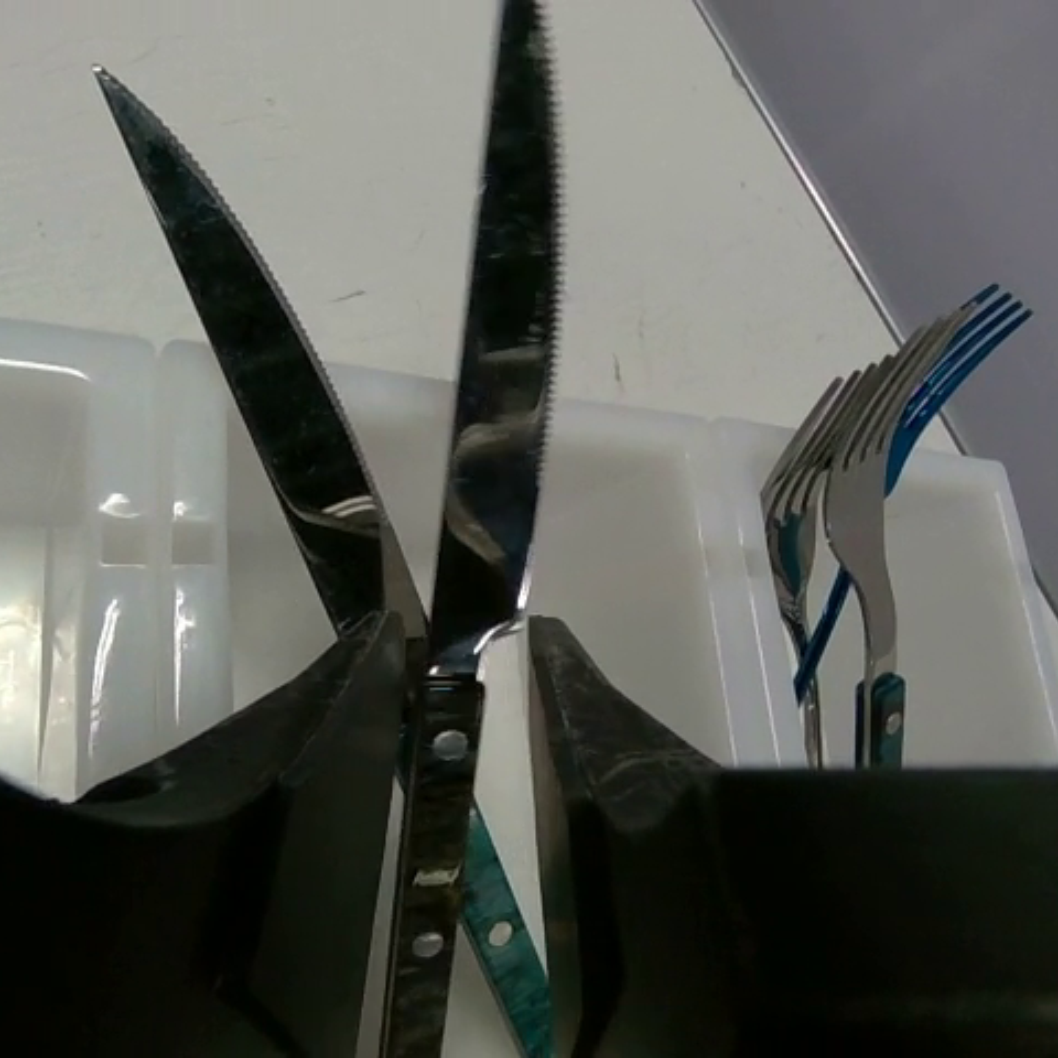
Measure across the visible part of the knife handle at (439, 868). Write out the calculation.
Actual size ≈ 1.1 cm
Endpoints: (399, 864), (463, 871)
Size in the image = √((463 − 399)² + (871 − 864)²) = 64 px
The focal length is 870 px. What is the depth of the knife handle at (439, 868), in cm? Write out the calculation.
Depth = focal length × actual size / size in the image = 870 × 1.1 / 64 = 15.0 cm
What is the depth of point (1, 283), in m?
0.207
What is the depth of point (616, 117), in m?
0.340
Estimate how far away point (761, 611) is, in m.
0.192
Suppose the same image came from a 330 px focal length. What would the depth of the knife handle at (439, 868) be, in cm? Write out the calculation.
Depth = focal length × actual size / size in the image = 330 × 1.1 / 64 = 5.7 cm
